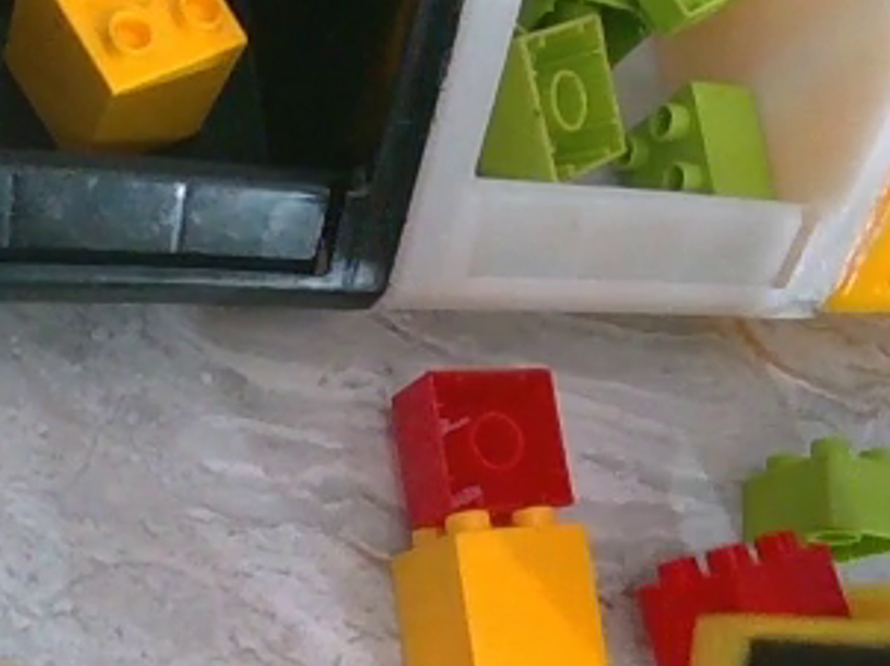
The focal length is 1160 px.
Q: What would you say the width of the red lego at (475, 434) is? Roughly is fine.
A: 4 cm
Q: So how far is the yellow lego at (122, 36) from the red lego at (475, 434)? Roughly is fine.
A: 11 cm
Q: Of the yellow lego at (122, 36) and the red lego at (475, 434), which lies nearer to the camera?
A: the yellow lego
